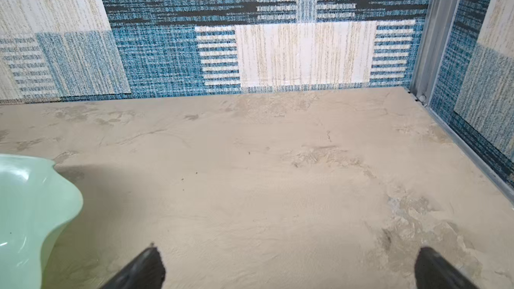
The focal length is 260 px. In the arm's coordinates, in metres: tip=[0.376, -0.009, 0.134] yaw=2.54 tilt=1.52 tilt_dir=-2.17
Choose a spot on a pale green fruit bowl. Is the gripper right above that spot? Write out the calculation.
Pale green fruit bowl: pixel (2, 204)
Going straight down, the gripper lands: below the image
Error right in the image ≈ -0.254 m
Error up in the image ≈ 0.110 m
Image right, in the arm's axes = (cos(yaw), sin(yaw)) = (cos(2.54), sin(2.54)) = (-0.824, 0.566)
Image up, in the arm's axes = (-sin(yaw), cos(yaw)) = (-0.566, -0.824)
Move = error right × image right + error up × image up = -0.254 × (-0.824, 0.566) + 0.110 × (-0.566, -0.824) = (0.147, -0.234) m
New position = tip + move = (0.376, -0.009) + (0.147, -0.234) = (0.523, -0.243) m
Distance to move = √(0.147² + (-0.234)²) = 0.276 m
Lined up (within 0.02 m)? 0.276 ≥ 0.02, so no
